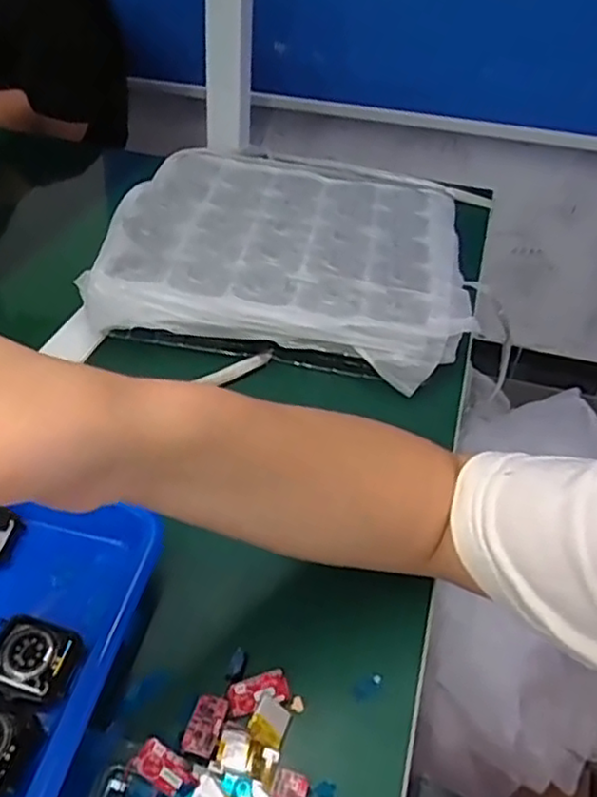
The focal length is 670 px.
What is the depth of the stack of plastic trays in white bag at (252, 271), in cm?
58.6
